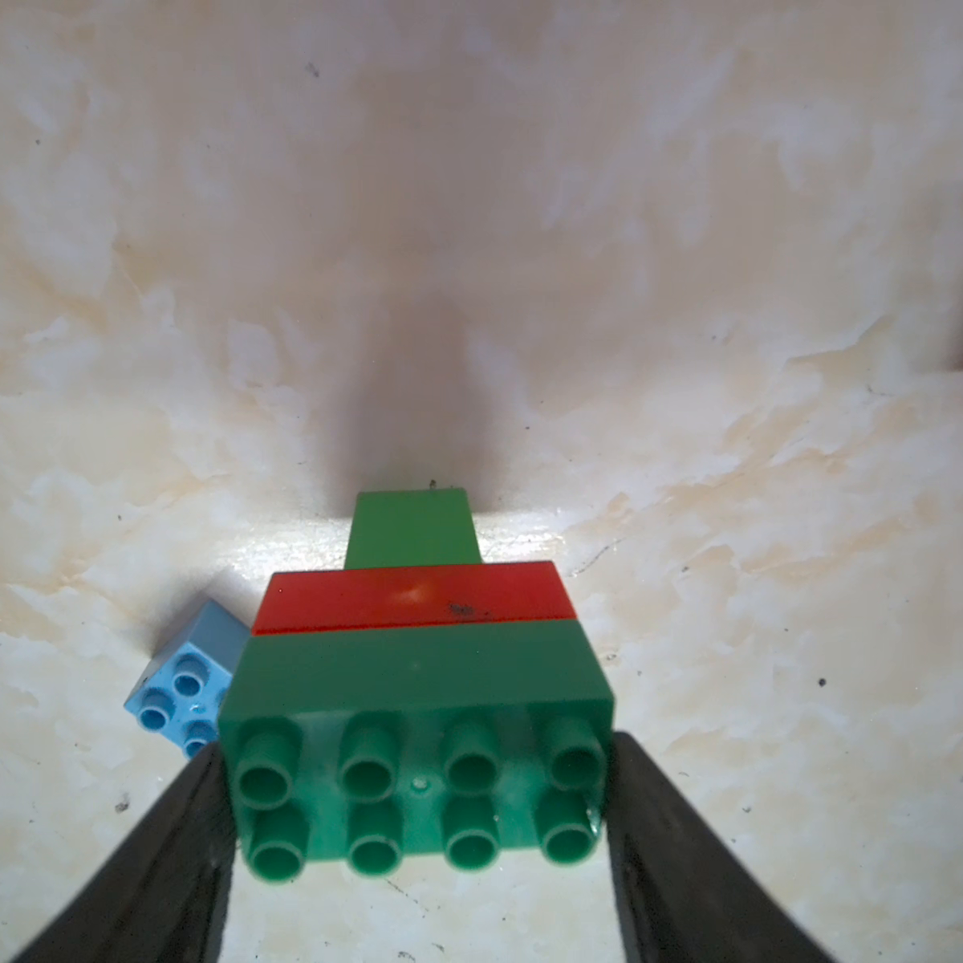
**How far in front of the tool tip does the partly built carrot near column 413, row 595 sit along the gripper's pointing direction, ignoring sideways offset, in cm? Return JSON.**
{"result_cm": 2.0}

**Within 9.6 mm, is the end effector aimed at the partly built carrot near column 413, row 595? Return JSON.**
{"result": false}

